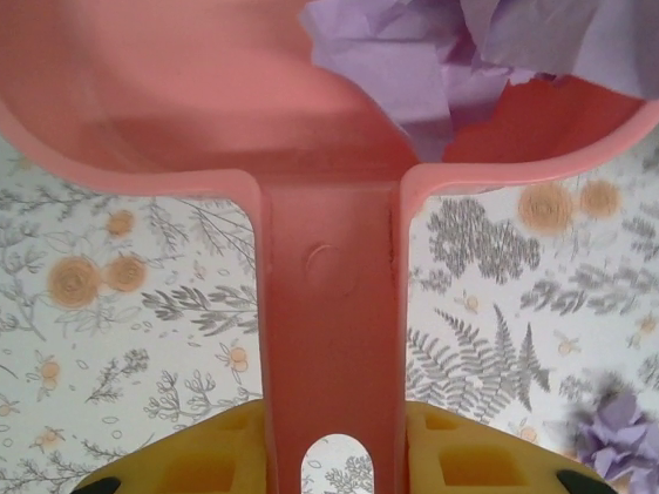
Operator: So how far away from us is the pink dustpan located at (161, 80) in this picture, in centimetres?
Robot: 11.2
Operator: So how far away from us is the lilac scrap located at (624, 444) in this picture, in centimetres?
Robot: 31.0
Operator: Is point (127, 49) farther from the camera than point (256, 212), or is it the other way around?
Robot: point (127, 49)
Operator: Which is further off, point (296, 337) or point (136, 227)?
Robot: point (136, 227)
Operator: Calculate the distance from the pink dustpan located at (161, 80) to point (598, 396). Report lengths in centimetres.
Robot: 34.6
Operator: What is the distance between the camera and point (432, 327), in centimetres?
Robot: 33.1
